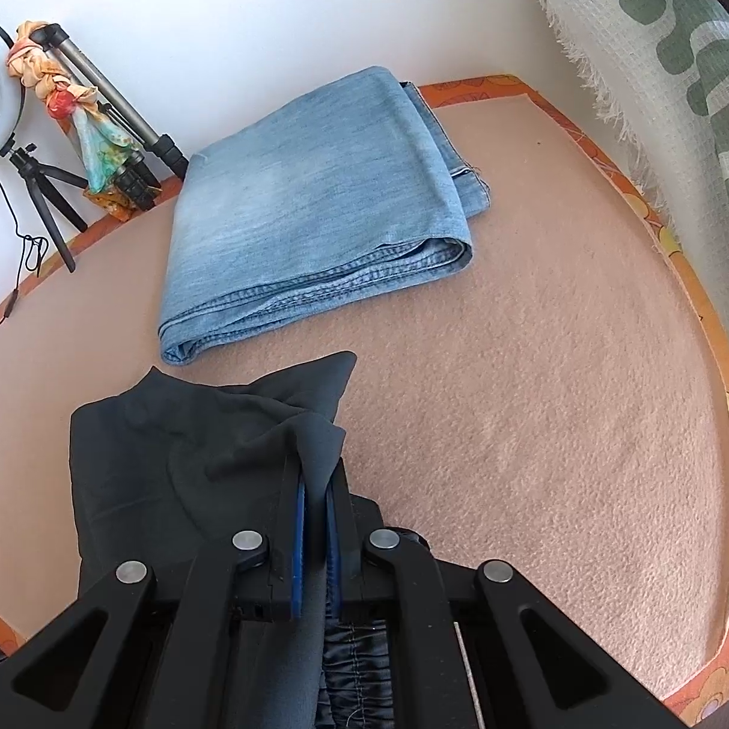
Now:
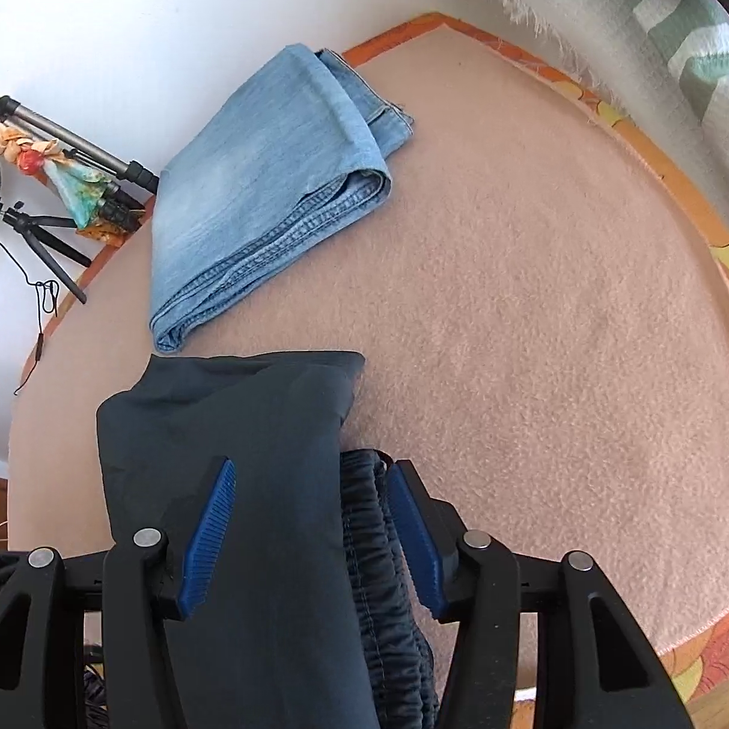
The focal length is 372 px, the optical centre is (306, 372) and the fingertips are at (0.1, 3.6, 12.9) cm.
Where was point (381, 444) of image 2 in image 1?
[416, 525]
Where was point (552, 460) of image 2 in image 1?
[567, 561]
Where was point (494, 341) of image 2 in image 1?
[540, 446]
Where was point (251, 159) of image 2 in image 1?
[312, 177]
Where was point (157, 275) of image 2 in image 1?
[176, 273]
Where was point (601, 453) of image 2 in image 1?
[607, 560]
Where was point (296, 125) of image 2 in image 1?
[373, 158]
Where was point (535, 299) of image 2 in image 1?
[581, 413]
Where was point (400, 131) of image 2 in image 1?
[479, 200]
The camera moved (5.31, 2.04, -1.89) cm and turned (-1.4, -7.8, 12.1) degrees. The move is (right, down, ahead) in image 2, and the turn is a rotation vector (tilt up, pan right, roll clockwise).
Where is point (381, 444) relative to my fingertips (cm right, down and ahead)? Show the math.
Same point in image 1: (416, 525)
Lens distortion: too large to triangulate
Depth by eye ≈ 17.7 cm
Right of the camera ≈ 3.7 cm
Down from the camera ≈ 3.5 cm
From the fingertips = (right, down, depth) - fingertips = (3.7, 3.5, 17.7) - (0.1, 3.6, 12.9) = (3.6, -0.1, 4.8) cm
Is that point where the fingertips would close? no
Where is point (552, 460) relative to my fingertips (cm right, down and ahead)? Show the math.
Same point in image 1: (567, 561)
Lens distortion: too large to triangulate
Depth by eye ≈ 12.8 cm
Right of the camera ≈ 10.3 cm
Down from the camera ≈ 3.7 cm
From the fingertips = (right, down, depth) - fingertips = (10.3, 3.7, 12.8) - (0.1, 3.6, 12.9) = (10.2, 0.1, -0.1) cm
Is that point where the fingertips would close? no
